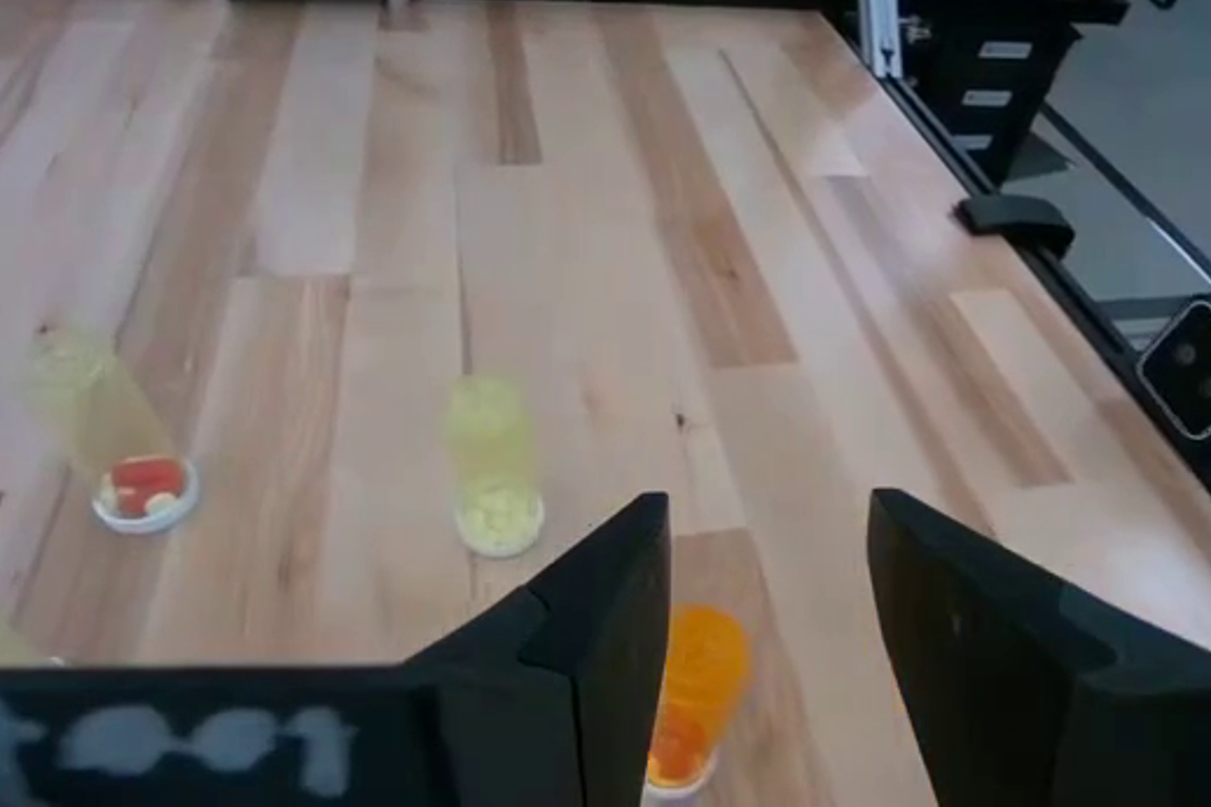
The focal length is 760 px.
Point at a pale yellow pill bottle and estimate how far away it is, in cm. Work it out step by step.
Location: (487, 419)
Edge pixels: (453, 470), (537, 460)
Size in the image = √((537 - 453)² + (470 - 460)²) = 85 px
Real size ≈ 2.3 cm
Distance from the camera = focal length × real size / size in the image = 760 × 2.3 / 85 = 20.6 cm
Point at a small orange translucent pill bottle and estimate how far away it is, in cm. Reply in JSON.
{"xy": [707, 670], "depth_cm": 15.7}
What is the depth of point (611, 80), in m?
0.460
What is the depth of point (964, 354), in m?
0.331
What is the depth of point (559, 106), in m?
0.430
